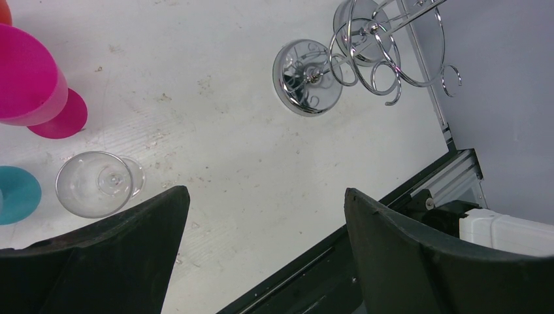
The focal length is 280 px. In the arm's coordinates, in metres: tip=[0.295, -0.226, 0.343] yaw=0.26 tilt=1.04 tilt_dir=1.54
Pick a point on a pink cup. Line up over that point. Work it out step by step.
Pink cup: pixel (43, 106)
Spot straight below the gripper: (183, 187)
Offset right in the picture ≈ -0.143 m
Offset up in the picture ≈ 0.072 m
Picture right, in the arm's axes = (cos(yaw), sin(yaw)) = (cos(0.26), sin(0.26)) = (0.966, 0.257)
Picture up, in the arm's axes = (-sin(yaw), cos(yaw)) = (-0.257, 0.966)
Move = offset right × picture right + offset up × picture up = -0.143 × (0.966, 0.257) + 0.072 × (-0.257, 0.966) = (-0.157, 0.033) m
Goal = tip + move = (0.295, -0.226) + (-0.157, 0.033) = (0.138, -0.193) m
Length of the move = √((-0.157)² + 0.033²) = 0.160 m
Lined up to begin with (within 0.02 m)? 0.160 ≥ 0.02, so no
